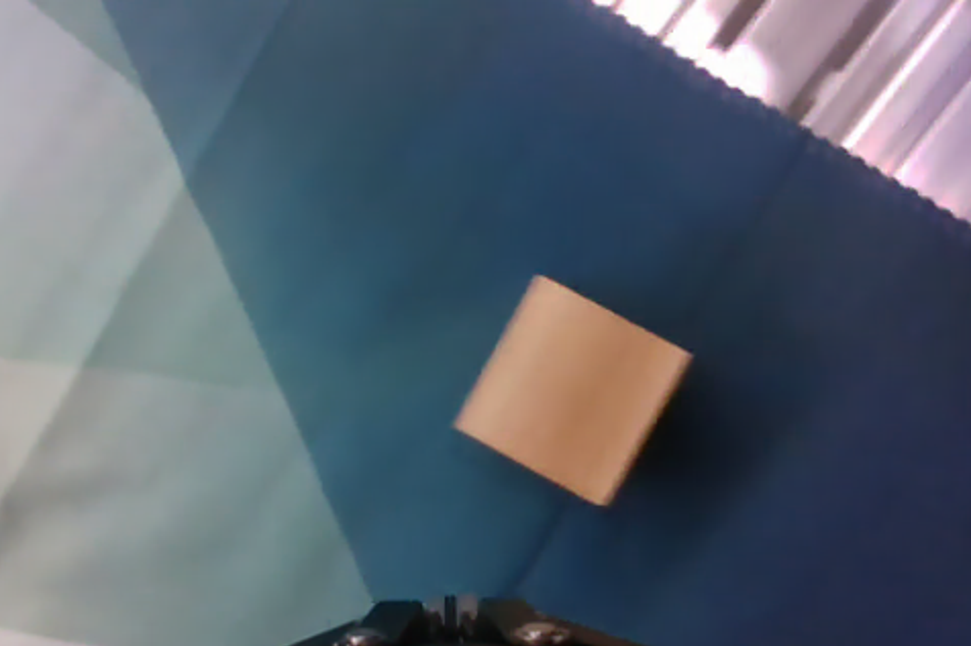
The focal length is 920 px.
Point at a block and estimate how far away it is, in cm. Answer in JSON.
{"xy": [580, 375], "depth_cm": 32.1}
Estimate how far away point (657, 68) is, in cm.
36.9
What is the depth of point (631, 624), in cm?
38.2
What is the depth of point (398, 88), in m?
0.380
